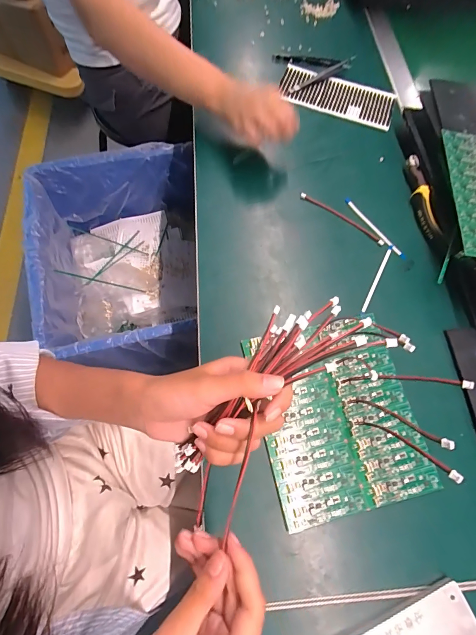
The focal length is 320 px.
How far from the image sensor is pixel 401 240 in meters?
0.447

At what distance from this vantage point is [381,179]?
0.484 meters

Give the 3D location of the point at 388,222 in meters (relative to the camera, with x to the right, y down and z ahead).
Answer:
(0.214, -0.135, 0.460)

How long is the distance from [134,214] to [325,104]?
0.470 metres

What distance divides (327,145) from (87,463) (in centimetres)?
56.0

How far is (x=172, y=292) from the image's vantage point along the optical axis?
72.6cm

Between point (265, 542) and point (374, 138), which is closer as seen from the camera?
point (265, 542)

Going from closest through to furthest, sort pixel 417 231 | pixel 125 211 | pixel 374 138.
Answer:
pixel 417 231 → pixel 374 138 → pixel 125 211

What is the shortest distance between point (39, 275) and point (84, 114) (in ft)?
3.239

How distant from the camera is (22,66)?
44.40 inches

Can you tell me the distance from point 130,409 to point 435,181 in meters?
0.482

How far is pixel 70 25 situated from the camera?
1.970 feet

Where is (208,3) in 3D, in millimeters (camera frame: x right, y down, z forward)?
(-55, -595, 612)

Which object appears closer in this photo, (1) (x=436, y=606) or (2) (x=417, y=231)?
(1) (x=436, y=606)

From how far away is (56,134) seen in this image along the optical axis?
1.274 metres

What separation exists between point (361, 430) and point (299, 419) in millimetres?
67

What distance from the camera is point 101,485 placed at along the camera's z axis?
39.6cm

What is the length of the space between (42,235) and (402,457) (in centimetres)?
64.9

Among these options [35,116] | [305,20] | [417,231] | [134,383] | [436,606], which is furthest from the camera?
[35,116]

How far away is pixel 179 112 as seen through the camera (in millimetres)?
744

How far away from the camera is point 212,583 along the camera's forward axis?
0.690 feet

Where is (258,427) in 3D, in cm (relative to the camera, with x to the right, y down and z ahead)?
(1.4, 7.5, 22.1)

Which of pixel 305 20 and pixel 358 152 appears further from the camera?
pixel 305 20
